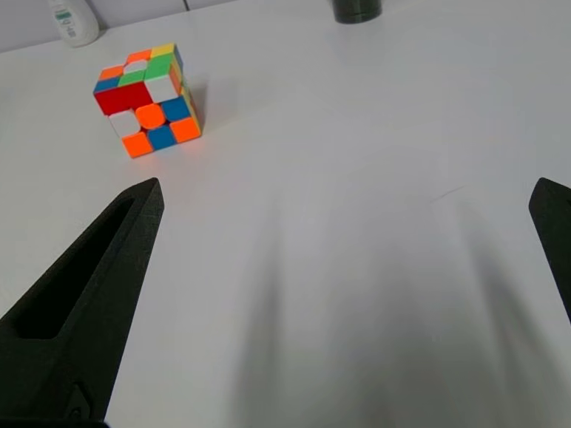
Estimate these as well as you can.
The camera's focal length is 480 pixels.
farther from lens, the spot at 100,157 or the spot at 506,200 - The spot at 100,157.
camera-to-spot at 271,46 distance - 48 cm.
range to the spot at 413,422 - 19 cm.
